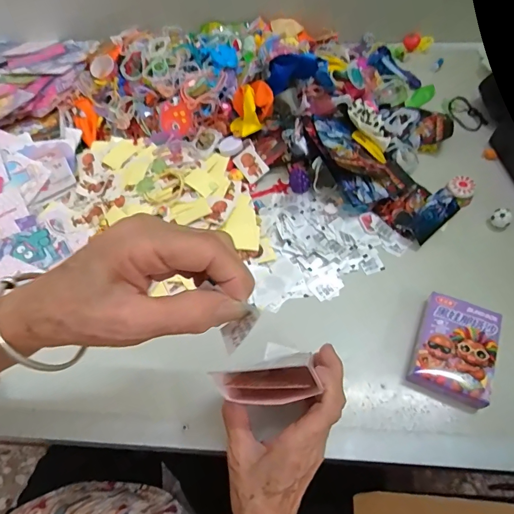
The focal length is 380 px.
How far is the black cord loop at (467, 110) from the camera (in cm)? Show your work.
Edges: (449, 100), (480, 128)
True size ~ 5.8 cm
Size in pixels = sqrt((480 - 449)**2 + (128 - 100)**2) = 42 px
Distance = focal length * true size / size in pixels = 380 * 5.8 / 42 = 52.5 cm
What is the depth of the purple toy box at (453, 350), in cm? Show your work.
Edges: (469, 302), (444, 395)
True size ~ 9.2 cm
Size in pixels = sqrt((469 - 444)**2 + (395 - 302)**2) = 96 px
Distance = focal length * true size / size in pixels = 380 * 9.2 / 96 = 36.4 cm
